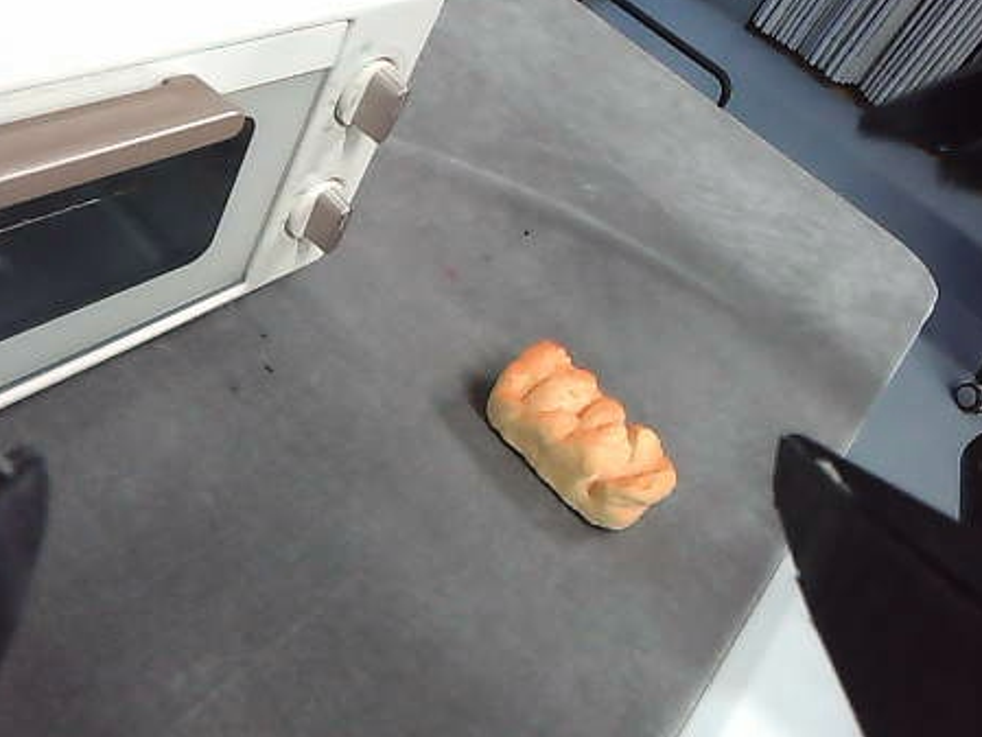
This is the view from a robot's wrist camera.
true length of the golden-orange bread	103 millimeters
the golden-orange bread breadth	58 millimeters
